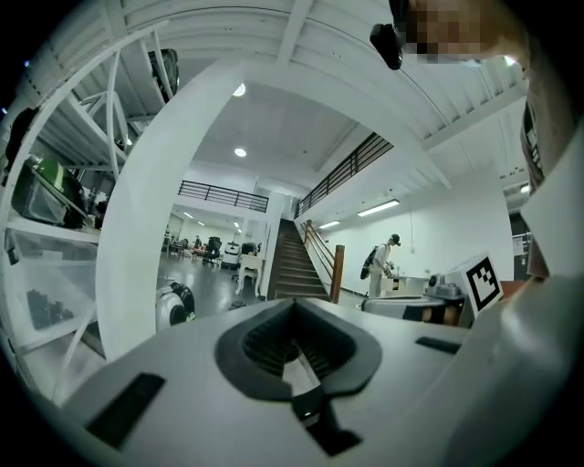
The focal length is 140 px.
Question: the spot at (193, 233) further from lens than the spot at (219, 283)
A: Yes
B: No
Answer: A

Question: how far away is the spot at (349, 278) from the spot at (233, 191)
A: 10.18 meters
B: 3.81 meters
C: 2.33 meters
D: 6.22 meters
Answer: D

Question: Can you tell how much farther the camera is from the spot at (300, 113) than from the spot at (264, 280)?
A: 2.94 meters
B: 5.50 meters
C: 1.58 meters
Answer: C

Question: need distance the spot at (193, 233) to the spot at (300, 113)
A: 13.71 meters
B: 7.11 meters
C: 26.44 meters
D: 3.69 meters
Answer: B

